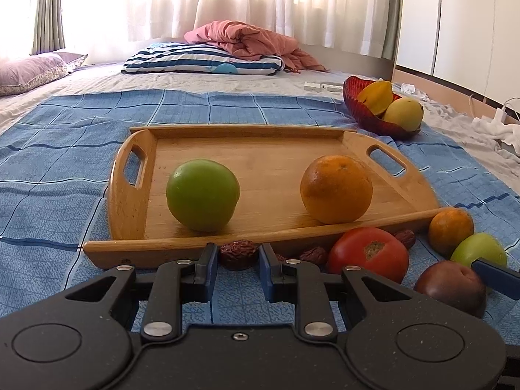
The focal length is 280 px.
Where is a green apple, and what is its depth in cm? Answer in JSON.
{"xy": [203, 191], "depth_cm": 19.9}
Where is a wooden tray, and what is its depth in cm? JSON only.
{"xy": [268, 159], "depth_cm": 35.8}
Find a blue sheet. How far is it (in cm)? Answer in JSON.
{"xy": [25, 204], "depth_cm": 23.4}
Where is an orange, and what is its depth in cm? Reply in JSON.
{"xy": [336, 184], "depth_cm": 22.0}
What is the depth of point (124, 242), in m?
0.182
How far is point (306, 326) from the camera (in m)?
0.062
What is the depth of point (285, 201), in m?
0.278
